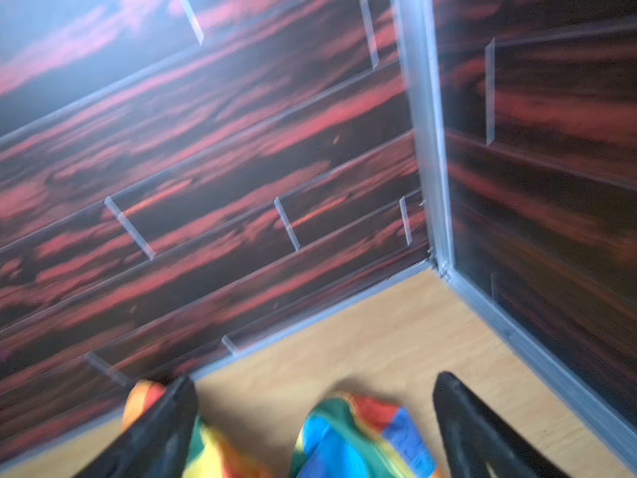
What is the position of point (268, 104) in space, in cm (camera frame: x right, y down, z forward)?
(-7.6, -18.8, 39.5)

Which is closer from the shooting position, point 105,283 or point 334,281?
point 105,283

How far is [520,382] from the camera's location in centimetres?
36.8

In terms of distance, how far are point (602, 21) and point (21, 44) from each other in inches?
22.59

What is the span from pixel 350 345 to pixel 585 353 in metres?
0.32

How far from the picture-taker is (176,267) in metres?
0.47

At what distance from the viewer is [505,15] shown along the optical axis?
27.6 cm

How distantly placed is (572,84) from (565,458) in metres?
0.36

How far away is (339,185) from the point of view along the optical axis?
486 mm

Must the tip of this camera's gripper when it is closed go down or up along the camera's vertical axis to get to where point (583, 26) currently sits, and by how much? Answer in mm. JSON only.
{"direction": "up", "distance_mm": 212}

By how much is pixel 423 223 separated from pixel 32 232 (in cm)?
68.0

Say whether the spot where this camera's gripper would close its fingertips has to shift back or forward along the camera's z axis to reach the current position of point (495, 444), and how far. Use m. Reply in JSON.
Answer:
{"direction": "back", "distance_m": 0.028}

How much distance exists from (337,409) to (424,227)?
1.246 feet

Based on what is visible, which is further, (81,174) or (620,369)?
(81,174)

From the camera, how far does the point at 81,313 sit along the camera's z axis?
46.4 centimetres

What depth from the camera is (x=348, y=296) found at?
598 millimetres

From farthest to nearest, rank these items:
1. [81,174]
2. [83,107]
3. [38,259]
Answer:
[38,259] > [81,174] > [83,107]

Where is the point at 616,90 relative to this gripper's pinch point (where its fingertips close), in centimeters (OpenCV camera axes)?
(24.1, -16.1, 12.3)

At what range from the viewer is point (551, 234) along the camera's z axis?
1.078 feet

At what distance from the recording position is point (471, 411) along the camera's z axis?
0.252 ft

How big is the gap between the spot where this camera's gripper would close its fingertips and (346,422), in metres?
0.31

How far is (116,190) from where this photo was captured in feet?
1.27

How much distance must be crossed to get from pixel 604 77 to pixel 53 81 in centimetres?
57.2

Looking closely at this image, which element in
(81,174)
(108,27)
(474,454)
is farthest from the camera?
(81,174)

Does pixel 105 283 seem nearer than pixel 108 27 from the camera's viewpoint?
No

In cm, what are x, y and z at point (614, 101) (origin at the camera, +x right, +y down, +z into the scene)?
(23.9, -10.5, 22.2)

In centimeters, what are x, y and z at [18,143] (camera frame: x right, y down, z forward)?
(-39.3, -11.6, 33.5)
